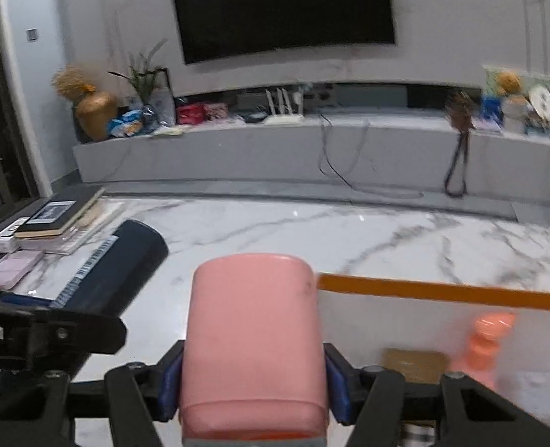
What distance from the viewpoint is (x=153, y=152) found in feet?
7.328

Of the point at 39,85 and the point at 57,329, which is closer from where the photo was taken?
the point at 57,329

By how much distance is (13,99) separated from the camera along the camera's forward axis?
7.064 feet

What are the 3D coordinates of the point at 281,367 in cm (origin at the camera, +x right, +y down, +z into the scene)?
(0.2, 4.1, 10.2)

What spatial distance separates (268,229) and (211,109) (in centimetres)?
181.1

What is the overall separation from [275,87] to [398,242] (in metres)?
1.701

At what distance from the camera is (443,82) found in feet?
5.546

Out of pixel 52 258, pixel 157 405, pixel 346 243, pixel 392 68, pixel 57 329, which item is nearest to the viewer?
pixel 157 405

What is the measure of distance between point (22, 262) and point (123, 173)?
1918 millimetres

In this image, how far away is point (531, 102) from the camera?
1.460 m

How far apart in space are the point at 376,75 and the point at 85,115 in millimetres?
1896

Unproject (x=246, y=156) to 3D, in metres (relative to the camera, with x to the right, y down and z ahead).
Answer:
(-0.151, -0.365, 2.012)

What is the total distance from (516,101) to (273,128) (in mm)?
1249

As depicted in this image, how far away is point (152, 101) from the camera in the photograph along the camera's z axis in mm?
2289

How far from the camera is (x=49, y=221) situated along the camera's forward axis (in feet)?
2.249

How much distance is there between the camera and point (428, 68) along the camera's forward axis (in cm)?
168.5

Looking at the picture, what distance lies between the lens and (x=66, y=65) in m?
2.461

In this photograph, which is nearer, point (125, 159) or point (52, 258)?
point (52, 258)

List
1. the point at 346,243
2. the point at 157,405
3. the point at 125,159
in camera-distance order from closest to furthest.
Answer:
the point at 157,405
the point at 346,243
the point at 125,159

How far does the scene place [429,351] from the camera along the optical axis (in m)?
0.295

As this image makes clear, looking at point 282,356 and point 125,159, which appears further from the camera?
point 125,159

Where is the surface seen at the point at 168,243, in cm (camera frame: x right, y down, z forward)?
(-18.6, 3.4, 63.8)

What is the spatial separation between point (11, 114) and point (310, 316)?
301.9 cm
